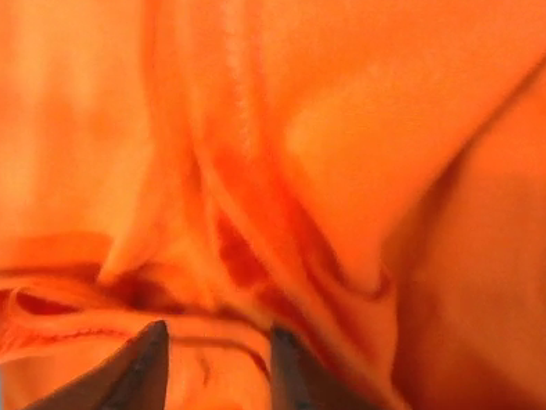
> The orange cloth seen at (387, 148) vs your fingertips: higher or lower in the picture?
Higher.
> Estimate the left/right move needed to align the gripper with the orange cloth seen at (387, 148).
Right by 3.8 cm.
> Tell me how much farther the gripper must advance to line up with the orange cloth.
1.5 cm.
